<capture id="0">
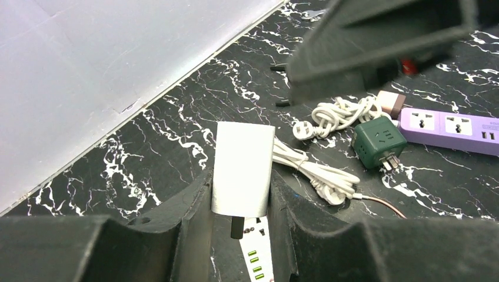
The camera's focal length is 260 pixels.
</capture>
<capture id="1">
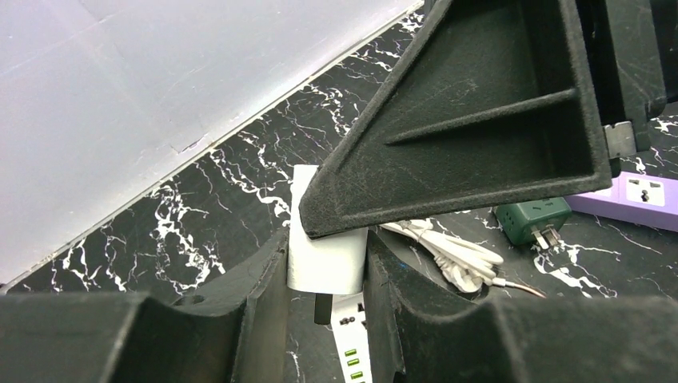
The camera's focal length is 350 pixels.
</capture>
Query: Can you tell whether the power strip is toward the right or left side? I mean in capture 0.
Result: right
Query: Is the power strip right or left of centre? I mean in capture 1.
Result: right
